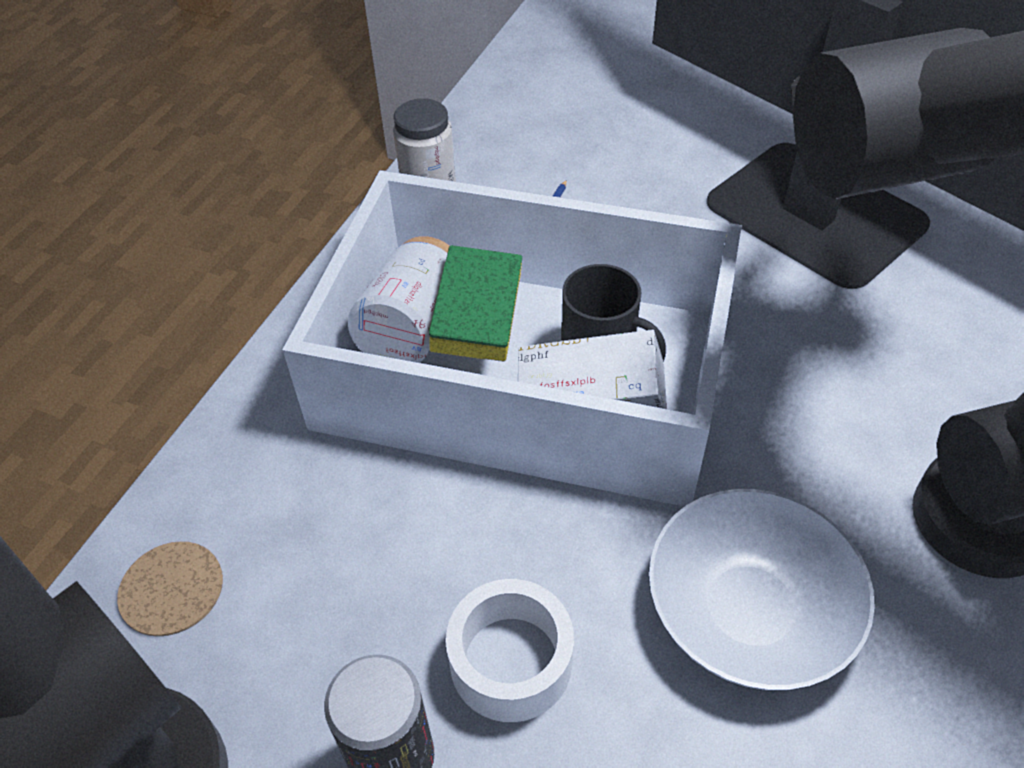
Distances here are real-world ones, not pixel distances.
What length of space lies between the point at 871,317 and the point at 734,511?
32.1 centimetres

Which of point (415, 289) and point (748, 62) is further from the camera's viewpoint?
point (748, 62)

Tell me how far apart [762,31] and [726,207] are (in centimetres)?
19.8

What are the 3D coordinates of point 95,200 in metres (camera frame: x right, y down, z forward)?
(-1.070, -0.472, 2.452)

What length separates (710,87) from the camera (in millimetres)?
1302

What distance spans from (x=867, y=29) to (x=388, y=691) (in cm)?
74.5

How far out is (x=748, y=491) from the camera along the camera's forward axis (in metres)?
0.83

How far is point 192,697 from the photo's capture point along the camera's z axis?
776 millimetres

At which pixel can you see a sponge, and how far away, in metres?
[476, 303], 0.895 metres

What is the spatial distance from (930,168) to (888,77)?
0.223 ft

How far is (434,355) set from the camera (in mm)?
1000

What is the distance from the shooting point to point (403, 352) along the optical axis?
91.4 centimetres

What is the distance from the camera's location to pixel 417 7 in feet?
7.03

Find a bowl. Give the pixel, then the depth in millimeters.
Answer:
(761,589), 821 millimeters

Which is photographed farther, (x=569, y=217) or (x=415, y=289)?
(x=569, y=217)

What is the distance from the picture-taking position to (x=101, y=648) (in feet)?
1.87

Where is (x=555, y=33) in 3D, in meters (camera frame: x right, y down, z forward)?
(0.064, -0.513, 1.396)

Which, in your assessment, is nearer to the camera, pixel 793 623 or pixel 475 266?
pixel 793 623

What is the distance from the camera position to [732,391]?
965 mm
